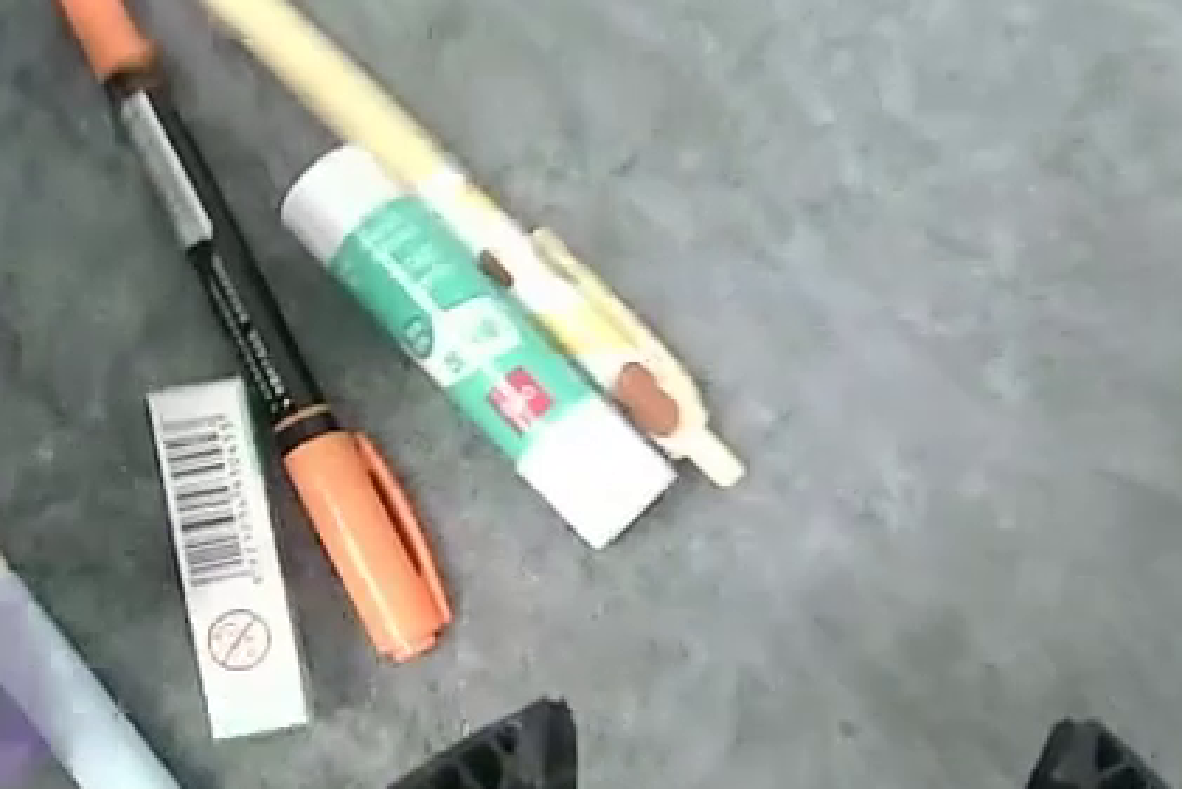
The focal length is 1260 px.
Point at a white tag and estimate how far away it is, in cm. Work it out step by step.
Location: (242, 630)
Edges: (193, 386), (262, 731)
Apparent size = sqrt((262 - 193)^2 + (731 - 386)^2) = 352 px
True size: about 5.8 cm
Distance from the camera = focal length * true size / apparent size = 1260 * 5.8 / 352 = 20.8 cm
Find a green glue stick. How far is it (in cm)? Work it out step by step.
Location: (372, 231)
Edges: (311, 167), (638, 515)
Apparent size = sqrt((638 - 311)^2 + (515 - 167)^2) = 478 px
True size: about 8.2 cm
Distance from the camera = focal length * true size / apparent size = 1260 * 8.2 / 478 = 21.6 cm
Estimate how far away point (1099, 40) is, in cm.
25.7
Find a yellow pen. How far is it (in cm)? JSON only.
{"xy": [560, 293], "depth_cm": 22.7}
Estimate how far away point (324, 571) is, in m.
0.224
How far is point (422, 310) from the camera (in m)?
0.215
